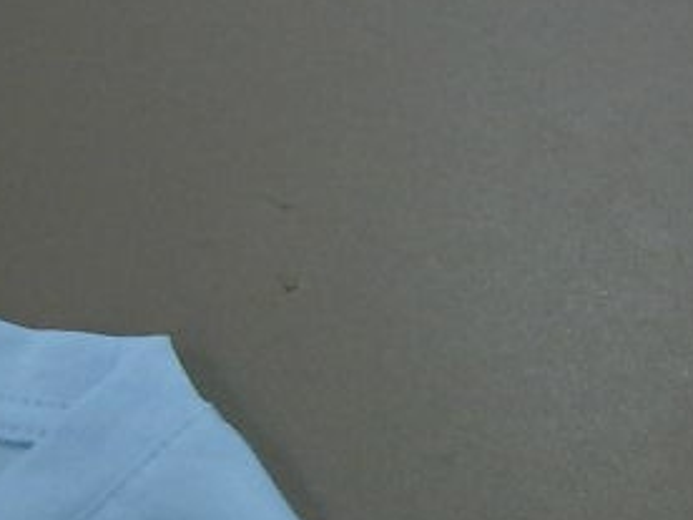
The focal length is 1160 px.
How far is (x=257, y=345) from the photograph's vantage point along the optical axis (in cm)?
23.2

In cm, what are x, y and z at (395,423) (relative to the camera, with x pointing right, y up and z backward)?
(0.9, -3.0, -21.7)

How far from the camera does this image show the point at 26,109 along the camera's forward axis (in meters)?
0.279

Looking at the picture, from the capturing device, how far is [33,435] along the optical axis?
22.5 cm

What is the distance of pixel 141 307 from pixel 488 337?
70 millimetres

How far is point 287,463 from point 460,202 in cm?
6.8

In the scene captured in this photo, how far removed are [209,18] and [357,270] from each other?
0.084m

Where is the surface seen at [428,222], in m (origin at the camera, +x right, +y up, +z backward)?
(0.017, 0.008, -0.244)

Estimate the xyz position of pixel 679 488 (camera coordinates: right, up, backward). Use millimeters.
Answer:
(59, -41, -199)

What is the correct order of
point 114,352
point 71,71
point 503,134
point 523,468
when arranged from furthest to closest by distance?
point 71,71, point 503,134, point 114,352, point 523,468

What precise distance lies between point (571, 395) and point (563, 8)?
4.17 inches

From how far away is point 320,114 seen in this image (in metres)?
0.267

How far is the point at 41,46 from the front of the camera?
29.1 centimetres

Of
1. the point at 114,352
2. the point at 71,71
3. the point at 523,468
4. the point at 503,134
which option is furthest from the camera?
the point at 71,71

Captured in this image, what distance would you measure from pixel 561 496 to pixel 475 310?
0.144 feet

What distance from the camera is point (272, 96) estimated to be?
0.272m

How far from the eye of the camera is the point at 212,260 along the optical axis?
24.6 cm

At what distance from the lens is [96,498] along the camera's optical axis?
21.4 cm

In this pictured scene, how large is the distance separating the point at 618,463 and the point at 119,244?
11.3cm

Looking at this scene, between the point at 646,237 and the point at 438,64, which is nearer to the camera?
the point at 646,237

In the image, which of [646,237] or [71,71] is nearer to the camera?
[646,237]

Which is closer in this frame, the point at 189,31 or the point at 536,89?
the point at 536,89

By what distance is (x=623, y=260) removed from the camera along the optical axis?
0.231 meters
